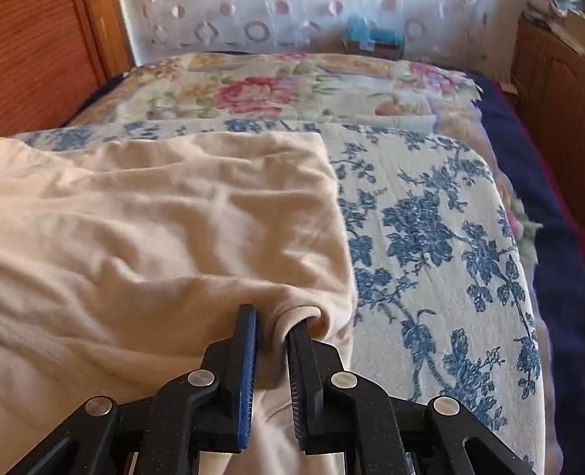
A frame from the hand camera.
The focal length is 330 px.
- farther from camera (point 50,199 vs point 437,100): point 437,100
- closest between point 413,95 and point 514,416: point 514,416
- Euclidean point 204,267–point 198,88 (inches): 42
- distance between point 437,100 and point 413,95 (inches): 3
- point 21,75 or point 198,88 farther away: point 198,88
